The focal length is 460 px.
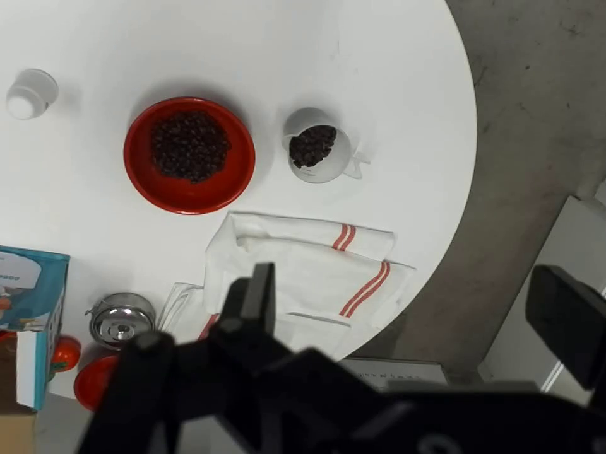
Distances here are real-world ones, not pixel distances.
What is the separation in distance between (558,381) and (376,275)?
3.414ft

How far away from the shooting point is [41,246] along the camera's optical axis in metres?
0.677

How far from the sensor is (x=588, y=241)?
137.4cm

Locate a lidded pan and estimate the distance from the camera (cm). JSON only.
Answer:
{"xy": [123, 320], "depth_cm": 73.8}

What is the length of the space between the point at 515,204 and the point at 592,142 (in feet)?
0.932

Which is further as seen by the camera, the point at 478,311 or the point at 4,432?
the point at 478,311

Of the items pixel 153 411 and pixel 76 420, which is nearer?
pixel 153 411

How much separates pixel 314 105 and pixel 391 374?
132.8 centimetres

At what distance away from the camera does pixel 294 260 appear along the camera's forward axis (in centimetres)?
71.0

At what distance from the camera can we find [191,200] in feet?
2.101

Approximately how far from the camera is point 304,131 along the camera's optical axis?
1.815 ft

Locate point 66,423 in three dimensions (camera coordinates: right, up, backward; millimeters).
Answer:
(-440, -367, -872)

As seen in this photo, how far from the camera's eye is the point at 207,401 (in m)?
0.113

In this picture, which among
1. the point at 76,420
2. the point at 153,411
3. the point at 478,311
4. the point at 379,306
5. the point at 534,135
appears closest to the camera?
the point at 153,411

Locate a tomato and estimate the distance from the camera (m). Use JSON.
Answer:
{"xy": [65, 354], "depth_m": 0.751}

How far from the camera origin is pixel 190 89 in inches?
23.04

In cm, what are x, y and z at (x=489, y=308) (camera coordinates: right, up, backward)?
(69.2, -30.4, -170.5)

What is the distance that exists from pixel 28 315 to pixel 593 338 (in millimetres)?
641

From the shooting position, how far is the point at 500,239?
154.3 cm
